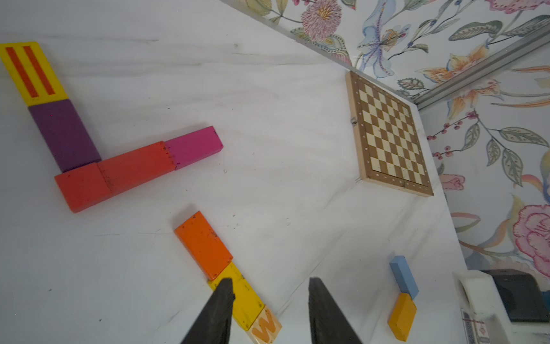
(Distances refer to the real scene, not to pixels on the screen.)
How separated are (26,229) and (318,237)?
0.30 meters

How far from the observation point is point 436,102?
2.269ft

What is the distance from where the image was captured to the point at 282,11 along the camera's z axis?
1.411ft

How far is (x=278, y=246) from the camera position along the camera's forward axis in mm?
278

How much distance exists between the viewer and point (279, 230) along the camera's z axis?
11.25 inches

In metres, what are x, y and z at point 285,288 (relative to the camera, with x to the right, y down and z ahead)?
(0.012, 0.133, 0.266)

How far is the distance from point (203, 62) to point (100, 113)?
0.14 m

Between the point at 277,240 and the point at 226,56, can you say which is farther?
the point at 226,56

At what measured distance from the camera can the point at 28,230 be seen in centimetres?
16.6

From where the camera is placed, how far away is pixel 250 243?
259 mm

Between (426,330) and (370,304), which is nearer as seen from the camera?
(370,304)

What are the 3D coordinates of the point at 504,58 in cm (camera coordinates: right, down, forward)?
(58.9, -27.1, 55.9)

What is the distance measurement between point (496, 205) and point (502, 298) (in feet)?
1.81

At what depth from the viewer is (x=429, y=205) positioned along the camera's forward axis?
1.724ft

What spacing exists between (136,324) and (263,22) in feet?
1.49

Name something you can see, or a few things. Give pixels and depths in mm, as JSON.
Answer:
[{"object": "amber block", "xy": [401, 316], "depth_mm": 341}, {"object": "light blue block", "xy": [403, 276], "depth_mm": 371}, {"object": "red block", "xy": [136, 164], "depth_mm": 205}, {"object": "magenta block", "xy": [194, 146], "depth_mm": 241}, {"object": "plain yellow block", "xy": [242, 298], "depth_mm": 222}, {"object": "purple block", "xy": [64, 134], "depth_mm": 183}]

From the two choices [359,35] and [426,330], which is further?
[359,35]

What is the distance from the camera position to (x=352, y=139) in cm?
43.6
